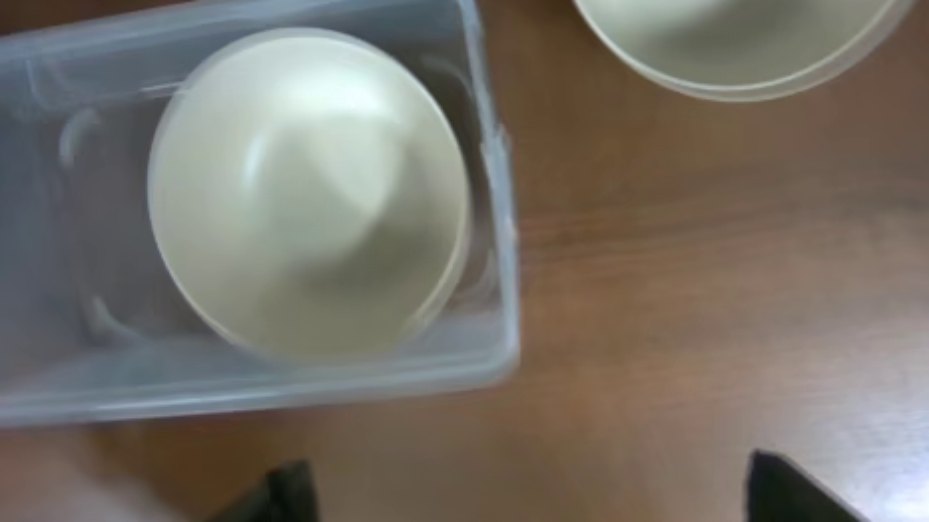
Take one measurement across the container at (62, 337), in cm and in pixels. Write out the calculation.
Actual size ≈ 19.6 cm
Edge pixels: (171, 6), (222, 411)
Size in pixels = √((222 - 171)² + (411 - 6)²) = 408 px
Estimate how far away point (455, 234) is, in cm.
36.0
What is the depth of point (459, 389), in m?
0.41
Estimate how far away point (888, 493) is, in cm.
38.9
